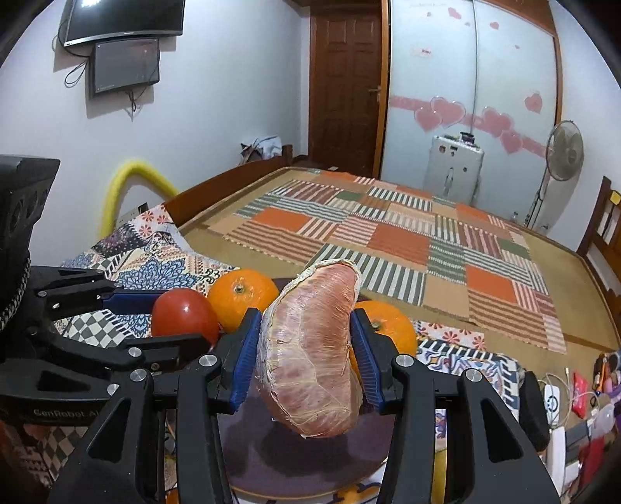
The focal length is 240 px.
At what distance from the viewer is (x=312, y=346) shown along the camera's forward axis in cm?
9.9

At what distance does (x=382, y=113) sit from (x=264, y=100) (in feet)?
3.39

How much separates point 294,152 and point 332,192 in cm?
186.5

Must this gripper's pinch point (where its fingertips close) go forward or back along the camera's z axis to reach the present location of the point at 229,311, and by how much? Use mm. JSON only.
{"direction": "forward", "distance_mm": 37}

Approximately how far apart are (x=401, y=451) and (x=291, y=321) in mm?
73

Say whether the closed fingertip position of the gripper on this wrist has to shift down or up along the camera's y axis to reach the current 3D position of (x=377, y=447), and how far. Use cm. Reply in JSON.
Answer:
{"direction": "down", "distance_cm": 8.2}

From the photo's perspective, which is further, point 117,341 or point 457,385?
point 117,341

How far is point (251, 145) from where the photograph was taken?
1.73 m

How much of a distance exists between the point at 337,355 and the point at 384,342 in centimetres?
2.3

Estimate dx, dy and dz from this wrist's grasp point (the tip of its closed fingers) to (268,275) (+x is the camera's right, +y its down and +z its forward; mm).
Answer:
(-83, 6, 434)

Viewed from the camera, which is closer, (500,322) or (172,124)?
(500,322)

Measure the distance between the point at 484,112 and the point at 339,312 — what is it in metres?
2.04

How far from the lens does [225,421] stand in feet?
0.43

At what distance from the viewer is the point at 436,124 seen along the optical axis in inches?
56.44

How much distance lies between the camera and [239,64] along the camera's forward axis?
4.457ft

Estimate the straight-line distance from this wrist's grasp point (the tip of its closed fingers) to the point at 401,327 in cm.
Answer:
6.3

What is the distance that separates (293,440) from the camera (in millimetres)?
125

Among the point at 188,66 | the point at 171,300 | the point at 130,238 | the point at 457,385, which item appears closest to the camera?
the point at 457,385

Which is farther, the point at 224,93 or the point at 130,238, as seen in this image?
the point at 224,93

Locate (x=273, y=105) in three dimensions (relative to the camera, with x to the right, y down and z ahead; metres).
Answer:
(-0.280, -1.448, 1.945)

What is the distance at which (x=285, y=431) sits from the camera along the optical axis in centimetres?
13.1

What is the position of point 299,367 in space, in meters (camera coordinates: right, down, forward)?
(-0.001, 0.045, 0.091)

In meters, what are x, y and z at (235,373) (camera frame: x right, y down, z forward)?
(-0.023, 0.040, 0.073)

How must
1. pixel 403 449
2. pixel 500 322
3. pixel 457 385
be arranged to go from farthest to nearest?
pixel 500 322, pixel 457 385, pixel 403 449

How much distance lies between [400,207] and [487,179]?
1.27 metres

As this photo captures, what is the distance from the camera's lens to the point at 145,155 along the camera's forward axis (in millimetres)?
1034

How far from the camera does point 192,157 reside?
1358 mm
